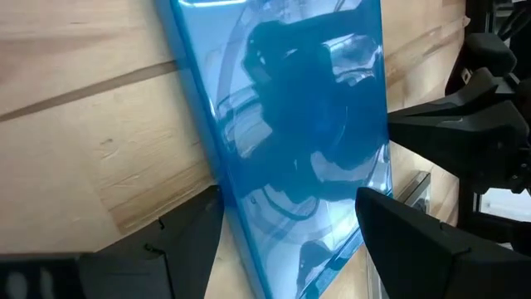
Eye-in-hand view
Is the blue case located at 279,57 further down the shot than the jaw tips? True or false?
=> False.
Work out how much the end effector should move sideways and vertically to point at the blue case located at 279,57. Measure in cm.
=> Left: 0.5 cm; up: 5.4 cm.
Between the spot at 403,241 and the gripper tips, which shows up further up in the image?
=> The gripper tips.
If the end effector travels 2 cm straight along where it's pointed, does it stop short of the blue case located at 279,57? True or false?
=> True.
